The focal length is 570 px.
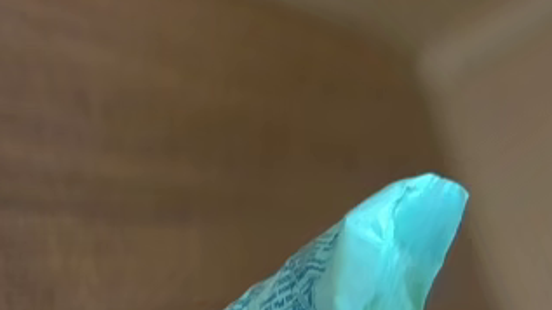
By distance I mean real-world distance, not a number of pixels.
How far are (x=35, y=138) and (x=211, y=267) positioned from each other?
8.4 cm

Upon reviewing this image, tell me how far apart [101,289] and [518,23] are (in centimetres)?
34.8

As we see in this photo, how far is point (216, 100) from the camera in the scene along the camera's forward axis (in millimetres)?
288

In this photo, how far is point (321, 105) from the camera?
0.344 metres

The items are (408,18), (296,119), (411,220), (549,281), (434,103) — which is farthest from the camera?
(434,103)

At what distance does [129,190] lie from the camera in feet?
0.773

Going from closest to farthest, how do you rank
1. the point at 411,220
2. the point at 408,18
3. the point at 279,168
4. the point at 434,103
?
1. the point at 411,220
2. the point at 279,168
3. the point at 408,18
4. the point at 434,103

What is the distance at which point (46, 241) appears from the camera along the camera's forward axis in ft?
0.676

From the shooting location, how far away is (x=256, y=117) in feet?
0.992

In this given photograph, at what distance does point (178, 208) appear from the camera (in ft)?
0.809

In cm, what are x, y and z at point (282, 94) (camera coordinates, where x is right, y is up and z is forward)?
(0.5, 3.4, 32.4)

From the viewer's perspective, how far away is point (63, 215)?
0.214 metres

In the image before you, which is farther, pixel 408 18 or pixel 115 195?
pixel 408 18

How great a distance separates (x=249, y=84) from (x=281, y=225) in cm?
8.0

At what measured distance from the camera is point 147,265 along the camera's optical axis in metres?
0.226

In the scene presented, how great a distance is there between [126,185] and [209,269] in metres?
0.049

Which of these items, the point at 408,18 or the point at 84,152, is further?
the point at 408,18

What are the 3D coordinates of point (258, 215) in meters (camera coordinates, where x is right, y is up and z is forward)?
(-0.008, -0.029, 0.274)

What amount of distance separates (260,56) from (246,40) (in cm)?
1.1

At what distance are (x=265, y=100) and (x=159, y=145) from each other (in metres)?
0.077

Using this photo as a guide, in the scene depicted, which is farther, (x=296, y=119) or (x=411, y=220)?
(x=296, y=119)

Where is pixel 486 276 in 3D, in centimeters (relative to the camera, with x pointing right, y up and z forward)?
(15.3, -8.8, 39.1)

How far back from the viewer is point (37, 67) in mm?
233
